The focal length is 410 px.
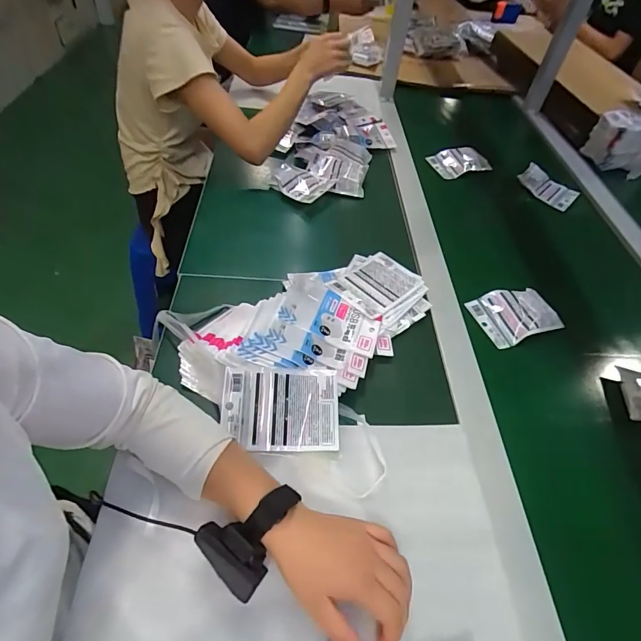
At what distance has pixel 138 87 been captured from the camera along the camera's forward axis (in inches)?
33.81

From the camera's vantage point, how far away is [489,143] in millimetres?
1296

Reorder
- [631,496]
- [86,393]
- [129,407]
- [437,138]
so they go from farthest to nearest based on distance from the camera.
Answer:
1. [437,138]
2. [631,496]
3. [129,407]
4. [86,393]

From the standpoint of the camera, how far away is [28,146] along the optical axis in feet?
3.247

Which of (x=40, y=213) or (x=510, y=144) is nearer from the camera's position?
(x=40, y=213)

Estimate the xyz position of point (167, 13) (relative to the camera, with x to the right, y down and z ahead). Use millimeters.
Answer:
(-283, -567, 753)

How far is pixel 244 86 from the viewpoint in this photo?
42.13 inches

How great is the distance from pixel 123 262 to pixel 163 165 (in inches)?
12.88

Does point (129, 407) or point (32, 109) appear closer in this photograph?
point (129, 407)

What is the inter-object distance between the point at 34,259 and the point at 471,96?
4.512 feet

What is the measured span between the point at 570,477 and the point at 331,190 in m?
0.671

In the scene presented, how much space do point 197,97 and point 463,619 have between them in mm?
876

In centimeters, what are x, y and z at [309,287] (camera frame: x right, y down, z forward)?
(-1.6, -4.8, 60.6)

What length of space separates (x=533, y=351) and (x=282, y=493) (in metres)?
0.513

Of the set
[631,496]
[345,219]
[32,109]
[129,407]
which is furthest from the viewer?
[32,109]

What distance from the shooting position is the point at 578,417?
672 millimetres

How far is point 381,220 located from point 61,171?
0.799 metres

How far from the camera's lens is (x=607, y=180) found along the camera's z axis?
3.340ft

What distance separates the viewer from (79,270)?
114.3cm

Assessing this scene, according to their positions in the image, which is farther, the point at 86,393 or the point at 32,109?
the point at 32,109

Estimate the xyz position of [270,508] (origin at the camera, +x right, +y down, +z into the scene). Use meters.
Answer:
(-0.045, 0.170, 0.369)

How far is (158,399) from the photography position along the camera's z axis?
429 mm

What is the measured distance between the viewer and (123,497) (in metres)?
0.419
